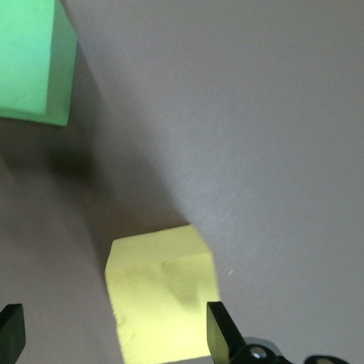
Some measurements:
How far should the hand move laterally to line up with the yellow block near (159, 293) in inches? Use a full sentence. Relative to the jaws, the side-to-side position of the yellow block near (159, 293) is 0.9 inches right.
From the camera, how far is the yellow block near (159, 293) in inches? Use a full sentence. Looking through the camera, the yellow block near (159, 293) is about 6.3 inches away.
